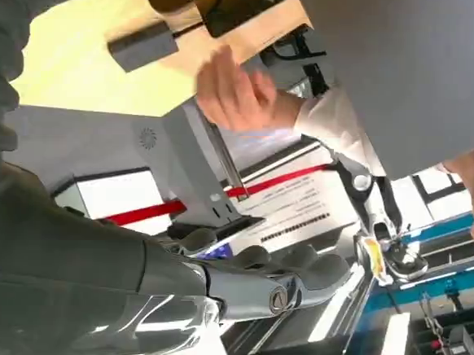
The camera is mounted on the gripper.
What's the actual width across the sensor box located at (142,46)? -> ~4.0 centimeters
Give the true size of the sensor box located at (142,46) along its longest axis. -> ~6.8 centimeters
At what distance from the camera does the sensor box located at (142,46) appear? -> ~38.5 centimeters
